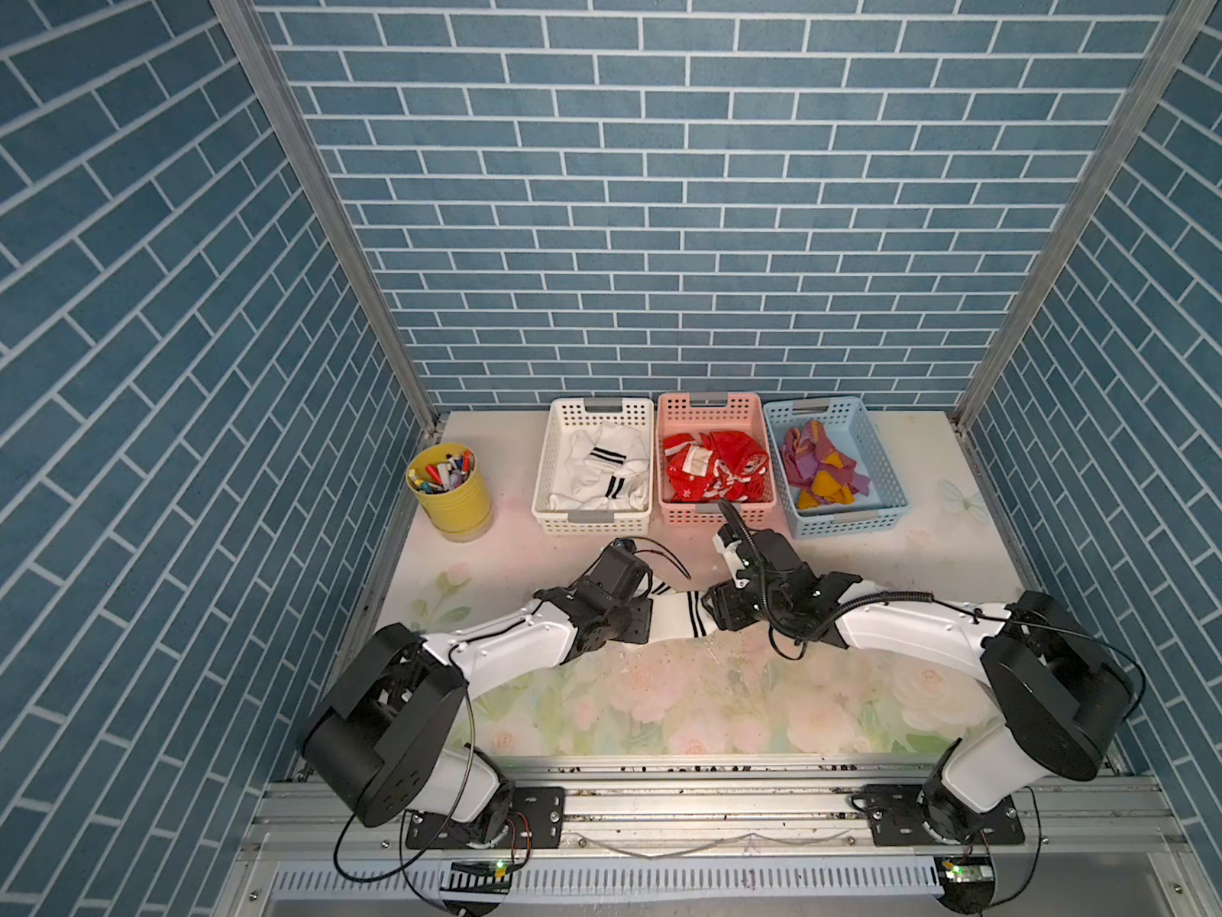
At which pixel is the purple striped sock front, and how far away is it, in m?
(822, 475), 1.045 m
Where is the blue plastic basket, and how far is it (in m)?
(845, 421), 1.197 m
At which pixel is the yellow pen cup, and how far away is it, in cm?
(444, 477), 96.4 cm
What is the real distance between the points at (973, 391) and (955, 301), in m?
0.238
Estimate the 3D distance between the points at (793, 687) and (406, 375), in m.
0.943
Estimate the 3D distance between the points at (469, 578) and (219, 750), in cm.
38.6
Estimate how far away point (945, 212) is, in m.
0.920
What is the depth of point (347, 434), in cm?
97.8
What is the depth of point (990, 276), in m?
1.014
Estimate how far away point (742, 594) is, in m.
0.793
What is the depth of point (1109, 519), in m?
0.860
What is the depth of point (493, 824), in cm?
66.1
